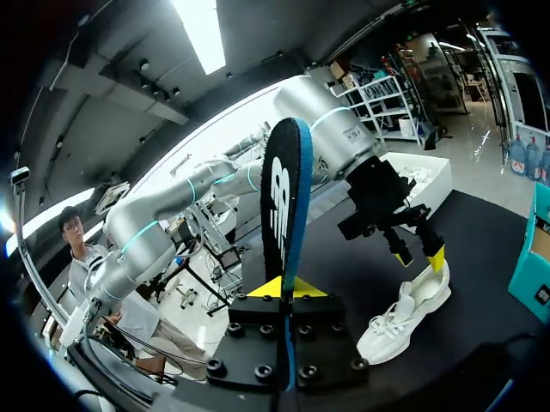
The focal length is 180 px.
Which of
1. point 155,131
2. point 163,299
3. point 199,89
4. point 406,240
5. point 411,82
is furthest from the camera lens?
point 155,131

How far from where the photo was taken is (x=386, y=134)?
136.91 inches

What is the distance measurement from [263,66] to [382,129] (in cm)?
351.5

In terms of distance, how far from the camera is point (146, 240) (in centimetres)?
28.7

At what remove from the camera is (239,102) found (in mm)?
3901

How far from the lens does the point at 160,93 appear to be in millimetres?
2141

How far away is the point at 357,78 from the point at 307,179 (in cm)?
429.2

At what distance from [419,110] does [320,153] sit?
341.7cm

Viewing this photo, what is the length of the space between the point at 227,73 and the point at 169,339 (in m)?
5.036

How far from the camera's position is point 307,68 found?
3.852 meters

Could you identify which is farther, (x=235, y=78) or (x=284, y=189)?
(x=235, y=78)

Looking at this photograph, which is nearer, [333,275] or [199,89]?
[333,275]

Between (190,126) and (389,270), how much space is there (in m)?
5.058

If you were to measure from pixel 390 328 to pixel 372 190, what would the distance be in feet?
0.909

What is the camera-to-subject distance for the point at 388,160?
2.549 ft

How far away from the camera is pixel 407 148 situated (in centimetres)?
272.4

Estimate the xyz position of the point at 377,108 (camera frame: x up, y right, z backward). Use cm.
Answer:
(248.1, 216.3, -345.4)

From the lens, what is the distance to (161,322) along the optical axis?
2.951 feet

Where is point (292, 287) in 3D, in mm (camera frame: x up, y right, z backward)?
(-41, 2, -91)

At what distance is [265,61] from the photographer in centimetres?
360.0

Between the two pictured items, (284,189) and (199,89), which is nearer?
(284,189)

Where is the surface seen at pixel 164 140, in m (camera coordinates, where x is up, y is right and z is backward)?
(1.919, -3.334, -3.768)

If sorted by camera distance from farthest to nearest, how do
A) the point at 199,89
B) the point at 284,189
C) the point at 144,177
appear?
the point at 144,177 → the point at 199,89 → the point at 284,189
